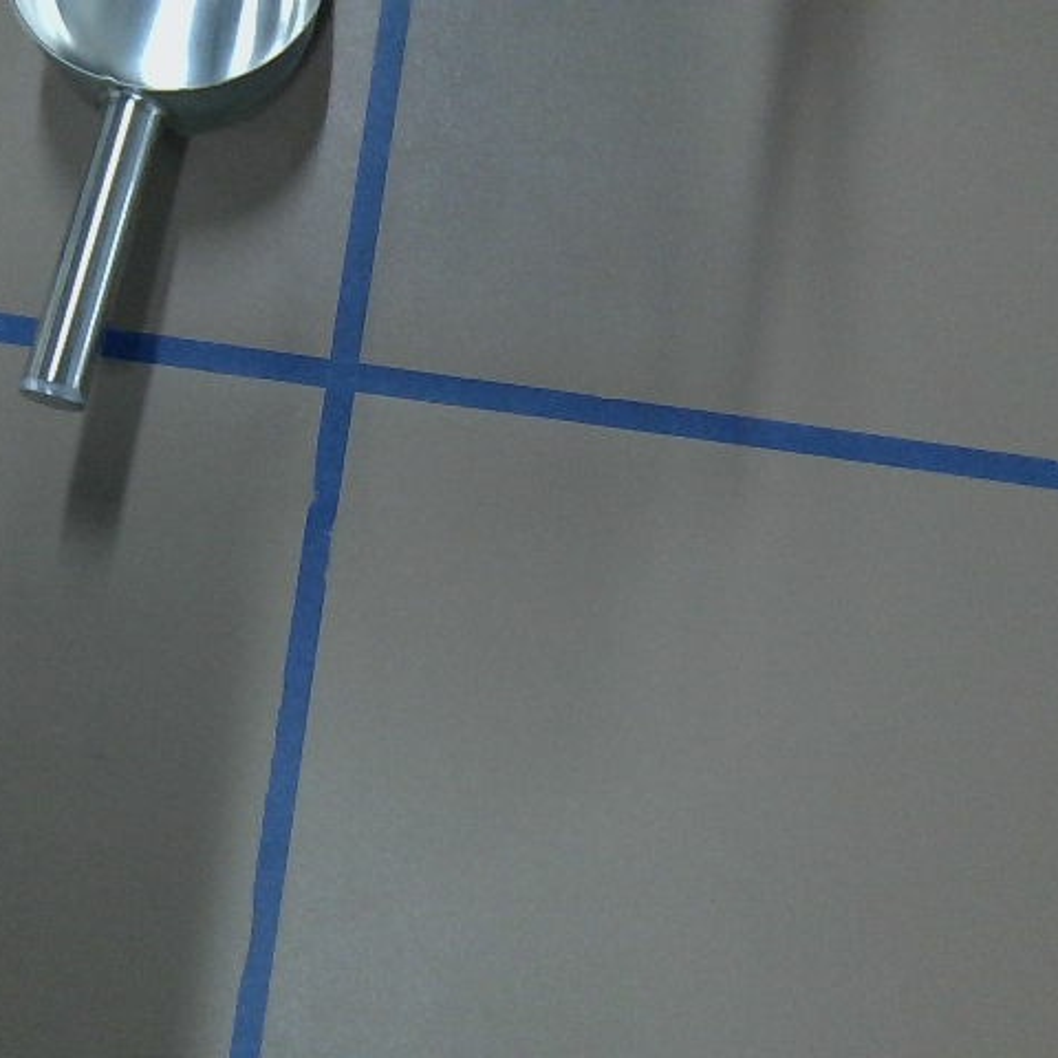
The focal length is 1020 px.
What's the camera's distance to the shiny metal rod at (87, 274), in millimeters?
295

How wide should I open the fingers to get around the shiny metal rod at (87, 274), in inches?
0.6

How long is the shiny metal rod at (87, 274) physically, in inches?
3.9

